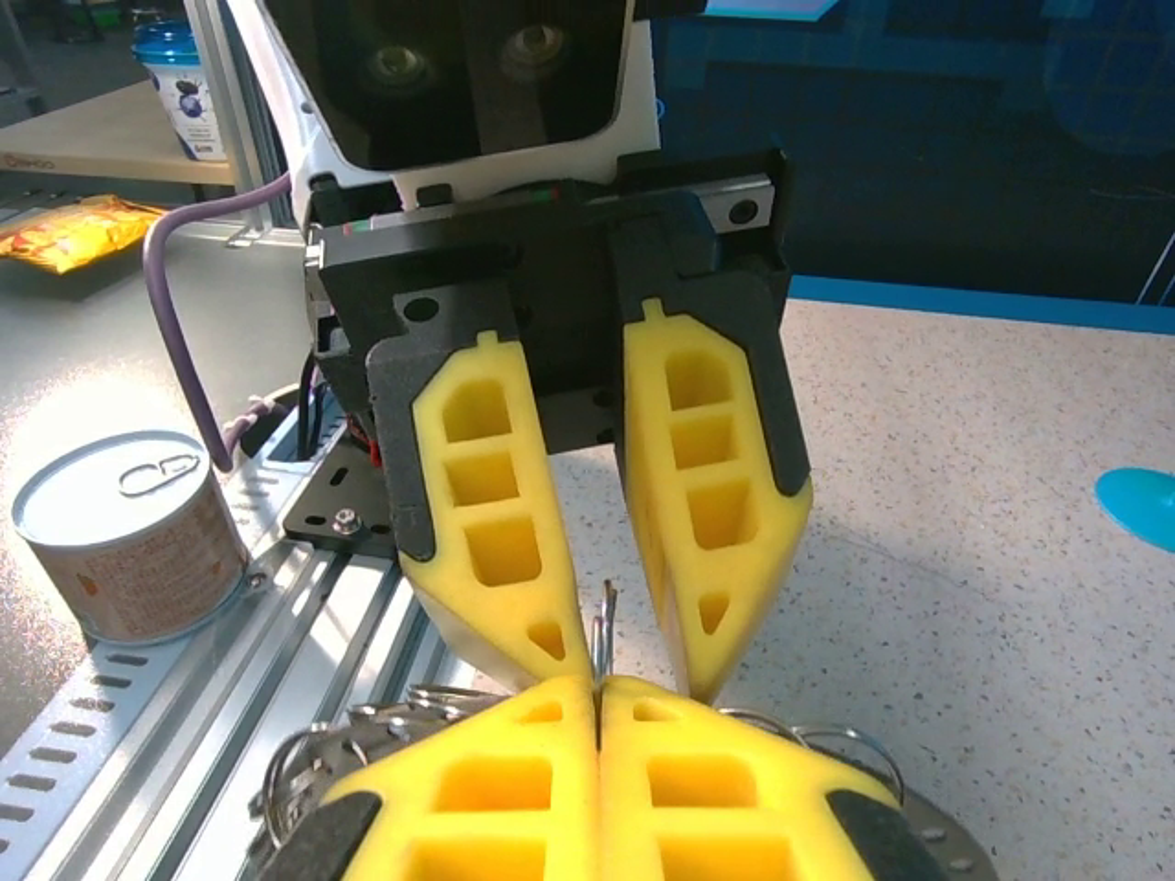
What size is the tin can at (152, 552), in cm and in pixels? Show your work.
True size ≈ 9.6 cm
Edges: (81, 446), (200, 624)
Apparent size = √((200 − 81)² + (624 − 446)²) = 214 px
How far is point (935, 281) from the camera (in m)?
0.661
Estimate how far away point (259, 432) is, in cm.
44.4
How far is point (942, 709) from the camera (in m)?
0.304
